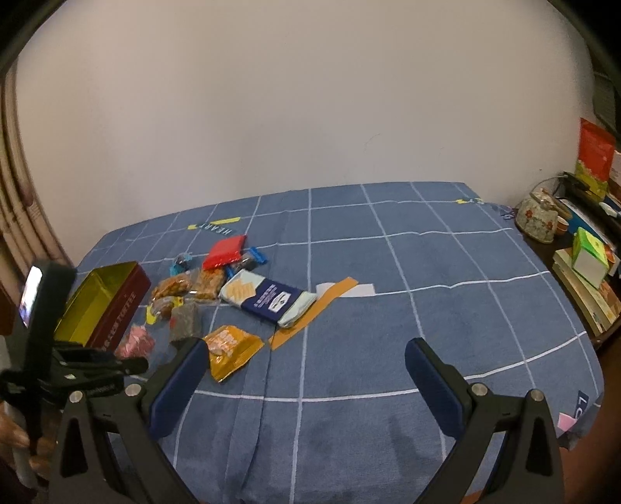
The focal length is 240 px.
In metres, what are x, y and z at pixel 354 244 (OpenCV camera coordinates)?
(0.075, -0.038, 0.370)

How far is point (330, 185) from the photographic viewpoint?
1.853 feet

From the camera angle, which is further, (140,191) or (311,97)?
(140,191)

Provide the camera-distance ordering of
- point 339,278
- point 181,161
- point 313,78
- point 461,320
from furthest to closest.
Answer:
point 181,161, point 313,78, point 339,278, point 461,320

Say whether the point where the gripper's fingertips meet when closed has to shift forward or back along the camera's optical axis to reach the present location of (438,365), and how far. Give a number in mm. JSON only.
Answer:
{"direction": "back", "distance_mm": 54}

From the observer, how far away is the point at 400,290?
0.28m

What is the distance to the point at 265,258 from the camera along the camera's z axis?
372 millimetres

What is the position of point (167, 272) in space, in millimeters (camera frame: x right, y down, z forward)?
(-258, 7, 393)

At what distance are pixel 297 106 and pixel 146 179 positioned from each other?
47.2 centimetres

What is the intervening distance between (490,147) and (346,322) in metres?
0.62

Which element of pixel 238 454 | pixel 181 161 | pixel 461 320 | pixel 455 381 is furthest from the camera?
pixel 181 161

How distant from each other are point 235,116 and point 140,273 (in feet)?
1.31

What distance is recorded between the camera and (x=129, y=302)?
0.31 metres

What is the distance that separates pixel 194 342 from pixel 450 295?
284 millimetres

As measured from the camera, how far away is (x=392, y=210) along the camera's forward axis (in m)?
0.44

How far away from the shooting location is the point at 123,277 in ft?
1.23

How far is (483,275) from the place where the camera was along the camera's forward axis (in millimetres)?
271

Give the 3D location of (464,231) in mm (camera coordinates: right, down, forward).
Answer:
(283, -66, 356)

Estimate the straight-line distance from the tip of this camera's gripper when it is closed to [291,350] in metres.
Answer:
0.12

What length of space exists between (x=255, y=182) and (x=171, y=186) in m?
0.26

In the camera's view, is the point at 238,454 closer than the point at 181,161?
Yes

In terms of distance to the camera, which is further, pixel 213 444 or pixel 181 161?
pixel 181 161

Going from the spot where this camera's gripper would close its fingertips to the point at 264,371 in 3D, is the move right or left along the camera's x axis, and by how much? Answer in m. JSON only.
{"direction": "left", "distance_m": 0.044}

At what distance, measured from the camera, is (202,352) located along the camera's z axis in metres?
0.09

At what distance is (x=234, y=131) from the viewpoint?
18.94 inches

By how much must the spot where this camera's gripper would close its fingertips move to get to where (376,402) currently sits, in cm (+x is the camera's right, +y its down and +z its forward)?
(6.2, 8.4, 5.5)

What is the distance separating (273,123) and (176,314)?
1.470ft
